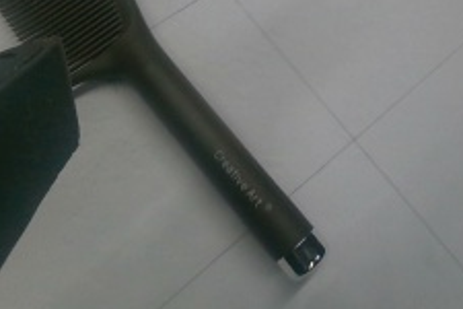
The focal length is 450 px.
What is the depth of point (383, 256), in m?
0.179
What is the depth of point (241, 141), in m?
0.185
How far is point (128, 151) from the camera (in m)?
0.178
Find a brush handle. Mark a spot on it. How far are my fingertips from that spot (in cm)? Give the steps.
Where the fingertips would meet: at (289, 75), depth ~ 10.8 cm
Brush handle: at (280, 225), depth ~ 16.0 cm
Ahead = object depth - fingertip depth = 16.0 - 10.8 = 5.2 cm
Right of the fingertips ~ -0.1 cm
Down from the fingertips ~ 5.1 cm
Total distance = sqrt(ahead**2 + right**2 + down**2) = sqrt(5.2**2 + (-0.1)**2 + 5.1**2) = 7.3 cm
